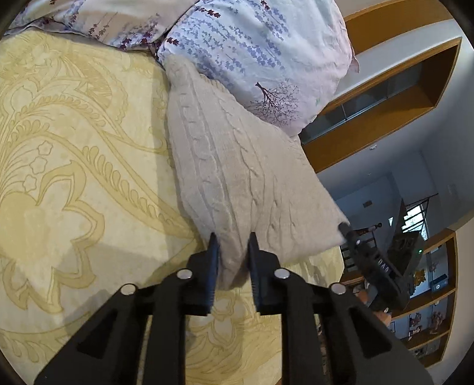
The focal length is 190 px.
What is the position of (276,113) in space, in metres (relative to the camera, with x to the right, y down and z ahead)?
(0.076, -0.153, 0.333)

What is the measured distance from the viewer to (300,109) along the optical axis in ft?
1.140

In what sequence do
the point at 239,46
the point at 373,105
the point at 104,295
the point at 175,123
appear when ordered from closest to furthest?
1. the point at 104,295
2. the point at 175,123
3. the point at 239,46
4. the point at 373,105

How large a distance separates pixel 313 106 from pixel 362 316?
1.359ft

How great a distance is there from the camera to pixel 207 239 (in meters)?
0.123

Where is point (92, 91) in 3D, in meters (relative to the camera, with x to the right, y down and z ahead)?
(-0.124, -0.088, 0.107)

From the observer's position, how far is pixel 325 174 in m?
1.775

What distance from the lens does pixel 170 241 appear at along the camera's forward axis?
0.396 feet

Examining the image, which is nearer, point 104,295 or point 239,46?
point 104,295

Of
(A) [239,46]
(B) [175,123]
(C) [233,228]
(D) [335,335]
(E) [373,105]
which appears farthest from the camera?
(E) [373,105]

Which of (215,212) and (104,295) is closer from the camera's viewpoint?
(104,295)

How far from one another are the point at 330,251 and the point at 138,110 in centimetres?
48.5

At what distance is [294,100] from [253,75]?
0.110 meters

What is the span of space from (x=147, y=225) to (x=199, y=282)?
5.9 cm

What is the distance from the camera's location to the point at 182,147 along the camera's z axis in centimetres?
14.3

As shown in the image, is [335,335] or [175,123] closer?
[335,335]

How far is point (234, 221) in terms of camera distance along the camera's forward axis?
117mm

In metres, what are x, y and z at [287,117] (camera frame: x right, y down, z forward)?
(0.103, -0.153, 0.352)

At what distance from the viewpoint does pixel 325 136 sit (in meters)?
1.573

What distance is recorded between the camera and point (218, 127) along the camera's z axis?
14.5cm

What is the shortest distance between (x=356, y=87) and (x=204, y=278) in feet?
2.850

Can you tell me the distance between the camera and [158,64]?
191 mm

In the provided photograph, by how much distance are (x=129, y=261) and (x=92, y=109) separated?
119 mm
